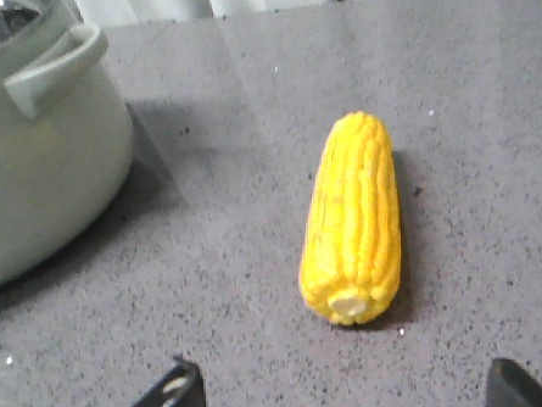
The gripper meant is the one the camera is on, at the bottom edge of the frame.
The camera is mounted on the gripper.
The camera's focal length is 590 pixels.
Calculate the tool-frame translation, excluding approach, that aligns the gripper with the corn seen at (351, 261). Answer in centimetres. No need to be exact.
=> right: 1 centimetre, then down: 4 centimetres
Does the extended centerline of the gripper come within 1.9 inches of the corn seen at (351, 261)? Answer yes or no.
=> yes
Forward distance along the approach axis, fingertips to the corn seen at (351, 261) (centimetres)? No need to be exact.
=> 16 centimetres
